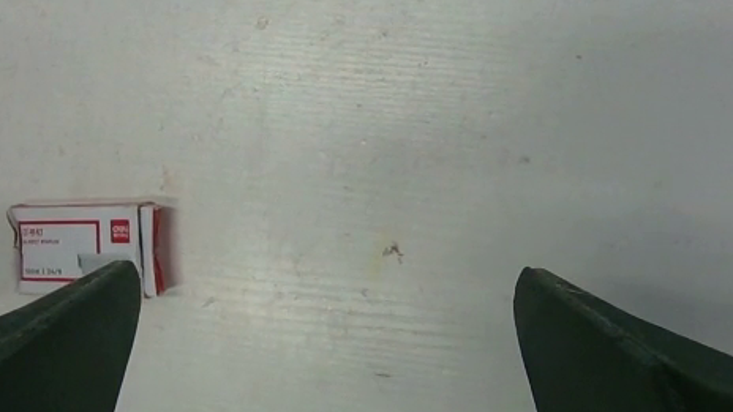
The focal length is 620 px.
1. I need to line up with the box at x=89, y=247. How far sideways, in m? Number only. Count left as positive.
+0.103
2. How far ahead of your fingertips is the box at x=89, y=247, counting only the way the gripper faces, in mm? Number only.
73
